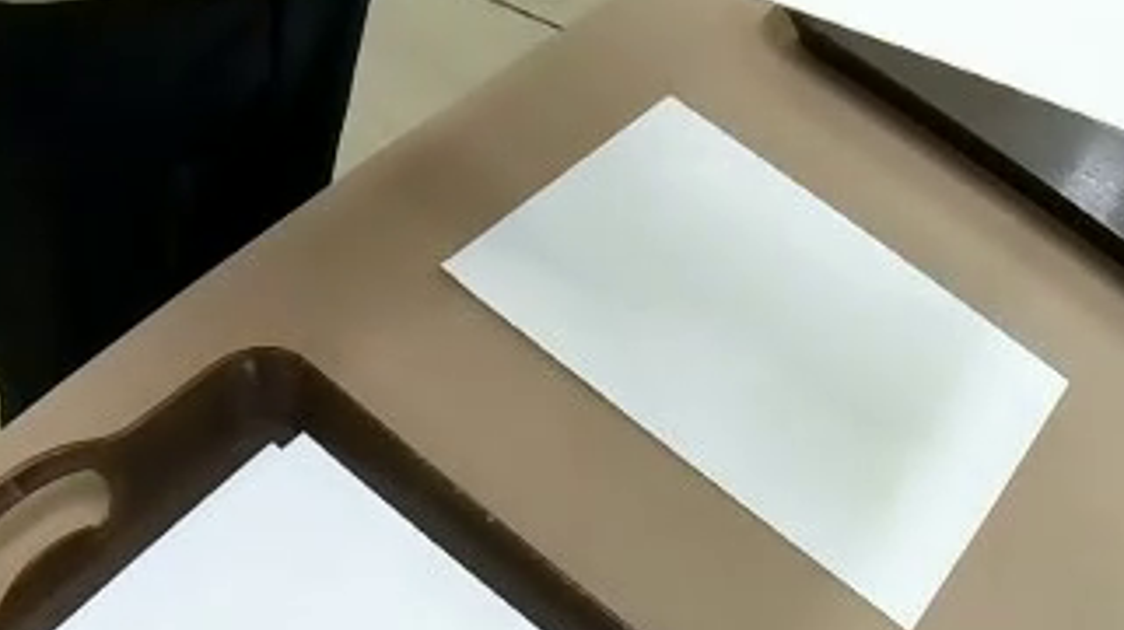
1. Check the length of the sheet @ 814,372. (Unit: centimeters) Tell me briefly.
29 cm, roughly.
